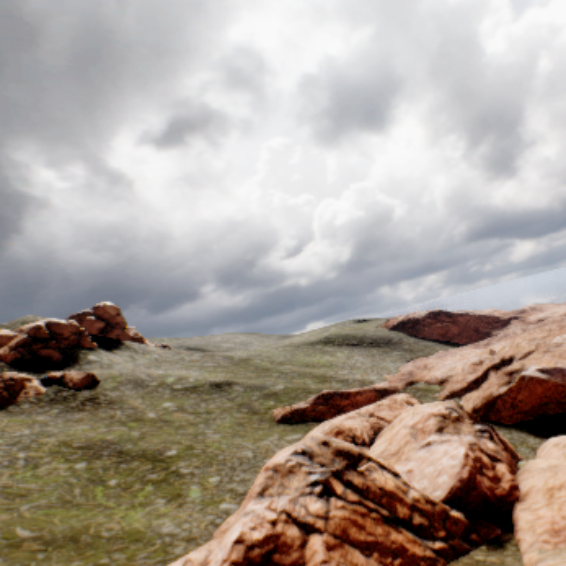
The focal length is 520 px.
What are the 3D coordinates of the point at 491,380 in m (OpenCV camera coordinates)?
(27.09, 12.99, 63.08)

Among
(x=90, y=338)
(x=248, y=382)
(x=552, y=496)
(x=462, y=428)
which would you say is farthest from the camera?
(x=90, y=338)

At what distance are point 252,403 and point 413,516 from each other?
1391 inches

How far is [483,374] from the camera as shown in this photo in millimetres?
64489

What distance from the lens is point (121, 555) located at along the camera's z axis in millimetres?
33355

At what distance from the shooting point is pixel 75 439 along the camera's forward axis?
53469mm

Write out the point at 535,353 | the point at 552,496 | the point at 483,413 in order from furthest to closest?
1. the point at 535,353
2. the point at 483,413
3. the point at 552,496

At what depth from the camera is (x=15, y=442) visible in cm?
5285

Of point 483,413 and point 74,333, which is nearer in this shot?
point 483,413

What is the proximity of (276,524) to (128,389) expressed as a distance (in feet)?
140

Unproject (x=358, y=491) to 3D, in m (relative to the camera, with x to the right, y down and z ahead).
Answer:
(4.77, 13.09, 31.31)

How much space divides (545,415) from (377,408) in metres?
19.9

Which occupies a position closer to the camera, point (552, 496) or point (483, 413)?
point (552, 496)

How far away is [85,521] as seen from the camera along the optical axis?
3752 centimetres

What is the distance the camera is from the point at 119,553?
33.5 meters

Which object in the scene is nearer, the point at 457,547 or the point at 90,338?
the point at 457,547

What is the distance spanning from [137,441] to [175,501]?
13.4 meters

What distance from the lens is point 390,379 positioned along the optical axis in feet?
240

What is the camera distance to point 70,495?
42153 mm

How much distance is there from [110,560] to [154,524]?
4.38 meters

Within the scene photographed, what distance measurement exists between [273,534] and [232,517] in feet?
29.2

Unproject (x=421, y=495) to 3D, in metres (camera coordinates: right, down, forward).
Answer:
(9.40, 14.44, 33.26)

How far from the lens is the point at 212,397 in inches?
2615
